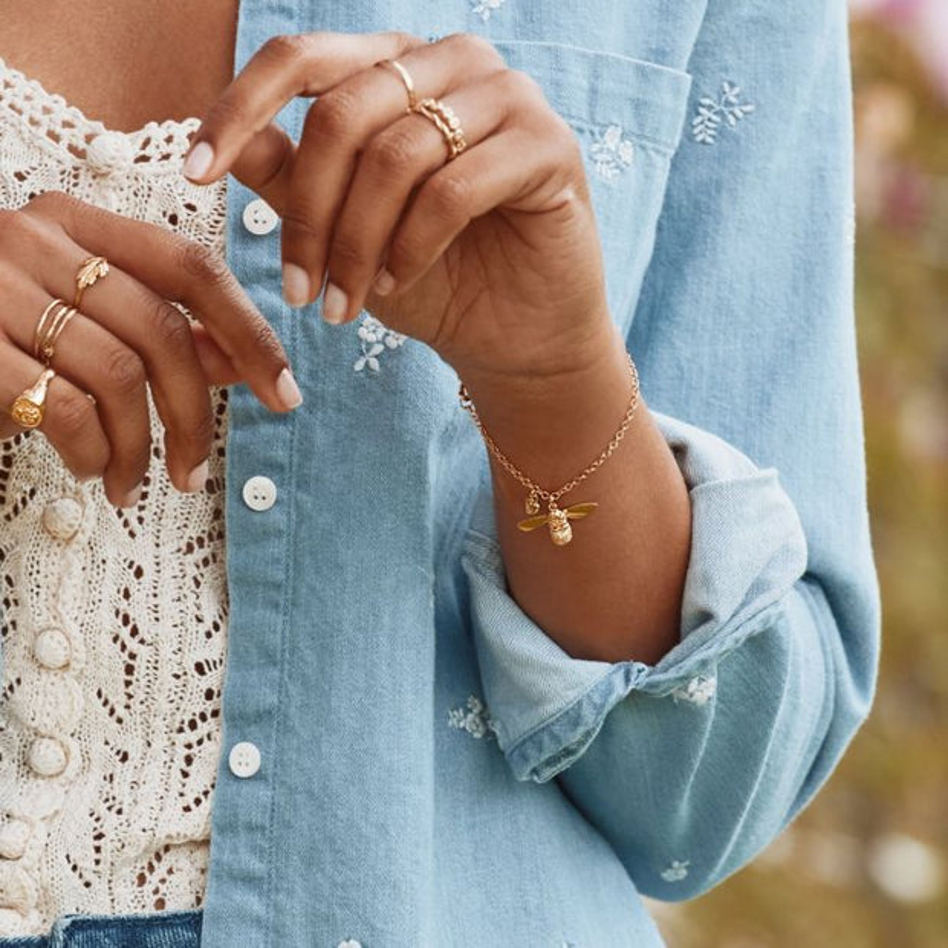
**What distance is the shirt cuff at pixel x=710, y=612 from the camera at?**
It's about 849 millimetres away.

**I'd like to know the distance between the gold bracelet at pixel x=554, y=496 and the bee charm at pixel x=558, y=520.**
I'd say 8 millimetres.

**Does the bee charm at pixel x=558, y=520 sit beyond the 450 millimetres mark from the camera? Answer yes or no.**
Yes.

